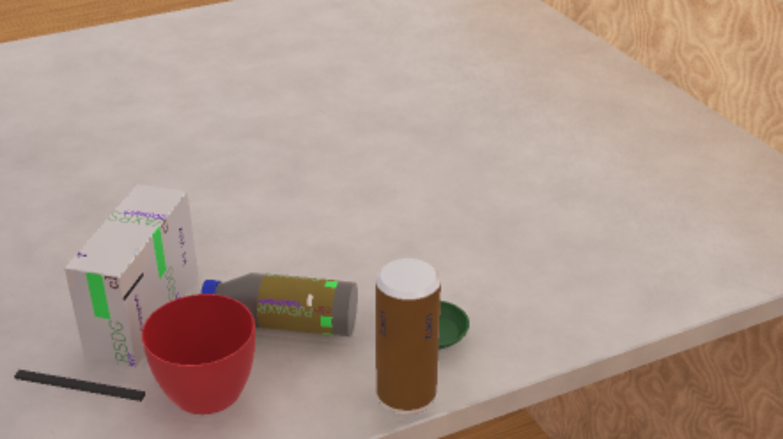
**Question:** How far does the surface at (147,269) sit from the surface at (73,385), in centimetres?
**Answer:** 12.1 cm

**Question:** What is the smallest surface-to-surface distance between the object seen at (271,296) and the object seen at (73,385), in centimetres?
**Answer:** 10.5 cm

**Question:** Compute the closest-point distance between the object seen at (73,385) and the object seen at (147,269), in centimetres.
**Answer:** 3.1 cm

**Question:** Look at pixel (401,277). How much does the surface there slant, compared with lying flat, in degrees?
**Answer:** 0 degrees

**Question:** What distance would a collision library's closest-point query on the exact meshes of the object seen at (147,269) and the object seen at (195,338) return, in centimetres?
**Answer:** 2.7 cm

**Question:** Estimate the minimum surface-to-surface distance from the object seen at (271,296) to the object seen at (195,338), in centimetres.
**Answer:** 3.4 cm

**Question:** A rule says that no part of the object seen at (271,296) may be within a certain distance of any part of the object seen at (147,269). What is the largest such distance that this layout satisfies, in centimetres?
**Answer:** 3.2 cm

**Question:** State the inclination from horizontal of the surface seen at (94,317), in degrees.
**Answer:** 90 degrees

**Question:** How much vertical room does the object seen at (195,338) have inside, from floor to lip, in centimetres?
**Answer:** 6.9 cm

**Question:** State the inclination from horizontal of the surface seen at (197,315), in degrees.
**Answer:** 83 degrees

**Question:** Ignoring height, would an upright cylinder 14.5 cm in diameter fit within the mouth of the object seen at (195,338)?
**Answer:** nope

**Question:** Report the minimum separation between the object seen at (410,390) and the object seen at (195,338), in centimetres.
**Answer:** 10.3 cm

